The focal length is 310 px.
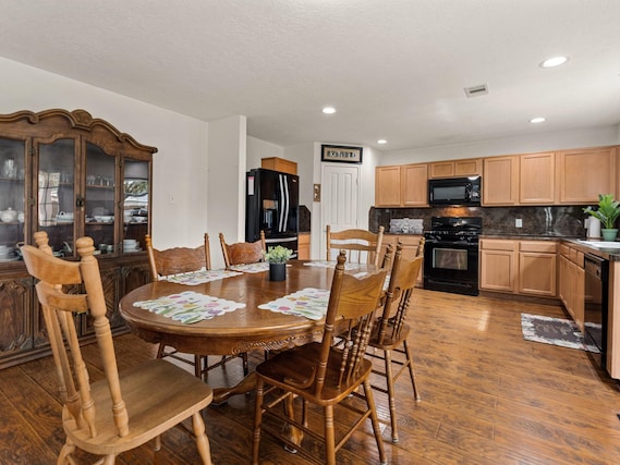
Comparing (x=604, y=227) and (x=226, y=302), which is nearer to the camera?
(x=226, y=302)

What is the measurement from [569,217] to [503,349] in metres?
3.03

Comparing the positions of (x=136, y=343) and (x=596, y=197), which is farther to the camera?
(x=596, y=197)

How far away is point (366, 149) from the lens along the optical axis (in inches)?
220

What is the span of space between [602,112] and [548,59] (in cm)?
199

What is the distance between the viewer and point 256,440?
1410mm

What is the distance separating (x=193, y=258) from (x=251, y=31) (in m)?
1.66

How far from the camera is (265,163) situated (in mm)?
4871

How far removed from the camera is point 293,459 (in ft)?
4.97

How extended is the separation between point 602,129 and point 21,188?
21.9 feet

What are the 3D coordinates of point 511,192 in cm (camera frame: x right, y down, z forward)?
(302, -61, 482)

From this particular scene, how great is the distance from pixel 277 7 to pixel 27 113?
6.84 feet

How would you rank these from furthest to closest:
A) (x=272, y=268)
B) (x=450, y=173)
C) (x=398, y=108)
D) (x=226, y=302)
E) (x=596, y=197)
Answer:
(x=450, y=173) > (x=596, y=197) > (x=398, y=108) > (x=272, y=268) > (x=226, y=302)

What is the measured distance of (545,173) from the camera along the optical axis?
461cm

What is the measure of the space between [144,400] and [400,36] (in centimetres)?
261

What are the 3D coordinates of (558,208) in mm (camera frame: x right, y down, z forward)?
(3662, -356, 4778)

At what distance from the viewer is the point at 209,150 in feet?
13.6

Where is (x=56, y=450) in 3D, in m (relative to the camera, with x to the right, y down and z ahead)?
(-1.27, 1.09, 1.50)

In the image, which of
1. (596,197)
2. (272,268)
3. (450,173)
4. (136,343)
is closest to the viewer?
(272,268)

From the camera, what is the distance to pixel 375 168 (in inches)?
231

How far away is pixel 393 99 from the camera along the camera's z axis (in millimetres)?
3394

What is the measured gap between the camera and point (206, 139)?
4166 millimetres
